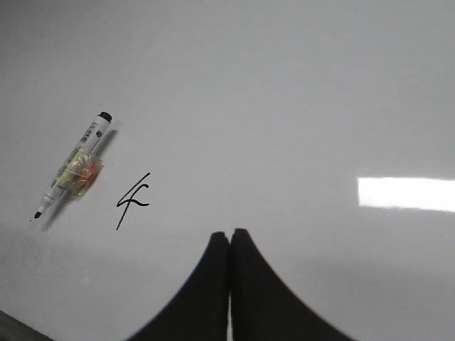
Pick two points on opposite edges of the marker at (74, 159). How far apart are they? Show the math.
Actual size ≈ 13.5 cm
Edges: (35, 218), (107, 113)
Size in pixels = √((107 − 35)² + (218 − 113)²) = 127 px
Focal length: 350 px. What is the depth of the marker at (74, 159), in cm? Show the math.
Depth = focal length × actual size / size in pixels = 350 × 13.5 / 127 = 37.2 cm
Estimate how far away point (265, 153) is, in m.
0.301
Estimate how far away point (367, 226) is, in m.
0.240
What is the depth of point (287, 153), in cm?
29.2
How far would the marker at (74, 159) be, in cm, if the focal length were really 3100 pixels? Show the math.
Depth = focal length × actual size / size in pixels = 3100 × 13.5 / 127 = 329.5 cm
